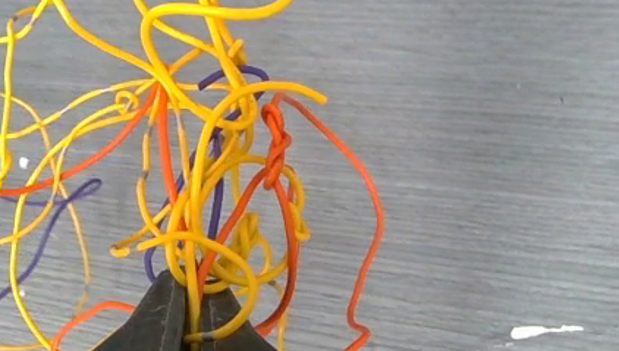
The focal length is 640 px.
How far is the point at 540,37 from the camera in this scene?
26.0 centimetres

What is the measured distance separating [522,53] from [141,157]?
16.0cm

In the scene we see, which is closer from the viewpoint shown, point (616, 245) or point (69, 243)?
point (616, 245)

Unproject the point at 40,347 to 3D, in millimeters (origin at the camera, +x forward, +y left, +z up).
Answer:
(282, 128, -82)

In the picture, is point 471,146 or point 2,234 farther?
point 2,234

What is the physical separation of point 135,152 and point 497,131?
0.15 meters

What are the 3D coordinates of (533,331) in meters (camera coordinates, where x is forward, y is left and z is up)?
(0.260, -0.085, -0.061)

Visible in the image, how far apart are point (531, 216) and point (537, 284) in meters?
0.03

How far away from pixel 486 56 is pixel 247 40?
9.5 centimetres

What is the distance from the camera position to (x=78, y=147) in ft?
0.92

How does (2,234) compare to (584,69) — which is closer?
(584,69)

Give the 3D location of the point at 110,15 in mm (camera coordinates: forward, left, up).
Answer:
(279, 90, 72)

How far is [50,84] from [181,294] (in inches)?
7.74

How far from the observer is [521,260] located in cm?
26.0

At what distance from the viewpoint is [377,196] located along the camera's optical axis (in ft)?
0.87

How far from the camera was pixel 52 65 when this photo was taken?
0.28 meters

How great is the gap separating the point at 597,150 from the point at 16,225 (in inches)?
9.77

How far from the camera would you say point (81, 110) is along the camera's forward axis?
280 millimetres

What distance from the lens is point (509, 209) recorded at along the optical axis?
261mm

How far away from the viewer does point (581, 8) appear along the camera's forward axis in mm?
259

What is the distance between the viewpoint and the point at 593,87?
258mm
